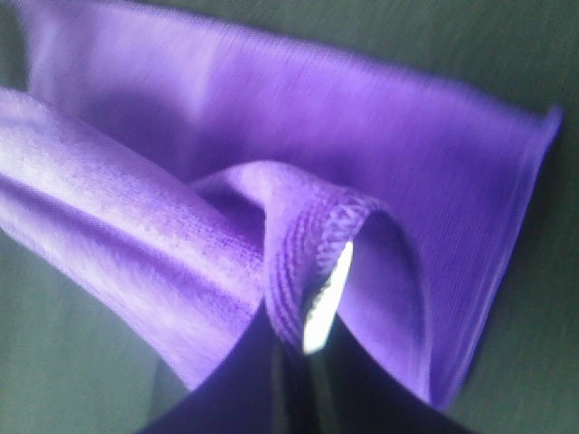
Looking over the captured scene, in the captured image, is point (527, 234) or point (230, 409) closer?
point (230, 409)

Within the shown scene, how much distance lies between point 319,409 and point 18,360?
0.37 metres

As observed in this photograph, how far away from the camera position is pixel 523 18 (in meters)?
0.15

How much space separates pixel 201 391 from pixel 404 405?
3.1 cm

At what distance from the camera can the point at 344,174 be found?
7.51 inches

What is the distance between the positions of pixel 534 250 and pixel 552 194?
21 mm

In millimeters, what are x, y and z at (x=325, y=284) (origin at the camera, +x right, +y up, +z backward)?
(8, -19, -105)

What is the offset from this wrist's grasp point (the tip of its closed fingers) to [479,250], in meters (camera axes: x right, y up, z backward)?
(0.070, 0.013, -0.050)

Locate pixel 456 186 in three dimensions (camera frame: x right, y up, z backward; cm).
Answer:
(6.3, 0.6, -17.1)

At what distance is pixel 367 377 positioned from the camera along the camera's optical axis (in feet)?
0.25

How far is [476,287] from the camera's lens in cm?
17.2

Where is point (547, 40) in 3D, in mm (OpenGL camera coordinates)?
(85, 53, -150)

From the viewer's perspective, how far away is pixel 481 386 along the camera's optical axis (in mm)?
176

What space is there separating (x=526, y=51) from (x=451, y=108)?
29 mm

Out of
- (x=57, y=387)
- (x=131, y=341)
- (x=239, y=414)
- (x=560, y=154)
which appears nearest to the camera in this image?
(x=239, y=414)

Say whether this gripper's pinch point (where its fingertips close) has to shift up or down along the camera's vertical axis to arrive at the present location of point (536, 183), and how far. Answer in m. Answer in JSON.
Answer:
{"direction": "up", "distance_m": 0.037}

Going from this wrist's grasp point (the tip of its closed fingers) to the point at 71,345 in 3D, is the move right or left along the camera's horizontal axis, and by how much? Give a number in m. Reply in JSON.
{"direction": "left", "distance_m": 0.150}

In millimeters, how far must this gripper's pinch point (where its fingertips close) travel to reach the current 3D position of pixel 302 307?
22

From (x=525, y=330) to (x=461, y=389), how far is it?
0.04 meters

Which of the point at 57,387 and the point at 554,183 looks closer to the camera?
the point at 554,183

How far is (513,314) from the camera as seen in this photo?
16.7 cm

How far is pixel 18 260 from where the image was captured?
1.095ft

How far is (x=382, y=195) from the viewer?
0.603 feet

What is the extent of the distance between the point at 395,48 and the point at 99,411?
0.29 m

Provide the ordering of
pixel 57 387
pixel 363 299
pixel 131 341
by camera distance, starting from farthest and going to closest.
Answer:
pixel 57 387 → pixel 131 341 → pixel 363 299

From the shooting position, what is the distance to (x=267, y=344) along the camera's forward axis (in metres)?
0.09
